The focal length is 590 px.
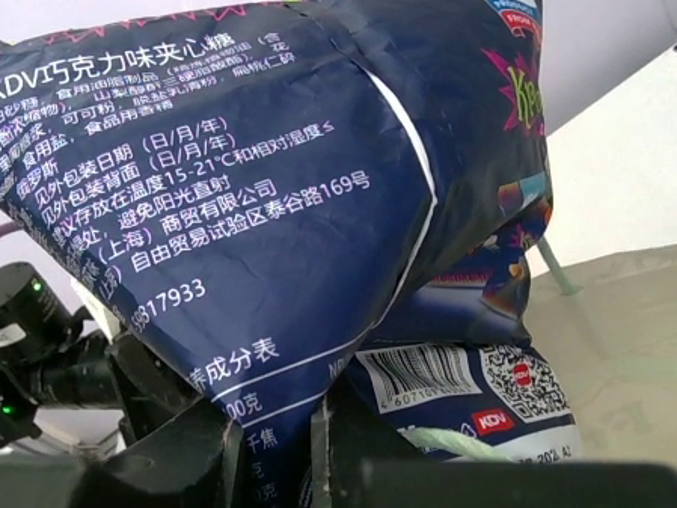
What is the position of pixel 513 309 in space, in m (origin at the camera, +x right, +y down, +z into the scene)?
(0.043, 0.014, 0.146)

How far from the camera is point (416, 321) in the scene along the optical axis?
0.136m

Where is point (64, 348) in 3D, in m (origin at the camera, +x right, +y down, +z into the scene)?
(-0.202, 0.070, 0.423)

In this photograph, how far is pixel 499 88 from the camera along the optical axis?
0.132 m

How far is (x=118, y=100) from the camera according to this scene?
107 mm

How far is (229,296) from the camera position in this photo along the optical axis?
0.094 meters

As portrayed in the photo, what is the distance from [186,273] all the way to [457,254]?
0.193 ft

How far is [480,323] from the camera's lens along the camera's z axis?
0.467ft

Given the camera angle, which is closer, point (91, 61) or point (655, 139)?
point (91, 61)

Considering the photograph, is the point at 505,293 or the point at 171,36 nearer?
the point at 171,36

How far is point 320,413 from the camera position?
94mm

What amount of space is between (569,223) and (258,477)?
58.4 cm

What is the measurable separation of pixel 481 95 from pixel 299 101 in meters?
0.041

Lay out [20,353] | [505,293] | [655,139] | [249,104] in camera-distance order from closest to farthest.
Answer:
1. [249,104]
2. [505,293]
3. [20,353]
4. [655,139]

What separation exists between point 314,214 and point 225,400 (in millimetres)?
35

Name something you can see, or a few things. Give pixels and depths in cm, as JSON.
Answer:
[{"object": "blue bag", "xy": [245, 190], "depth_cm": 10.3}]

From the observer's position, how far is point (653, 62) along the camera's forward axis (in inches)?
27.35

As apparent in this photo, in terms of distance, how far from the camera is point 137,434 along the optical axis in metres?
0.364
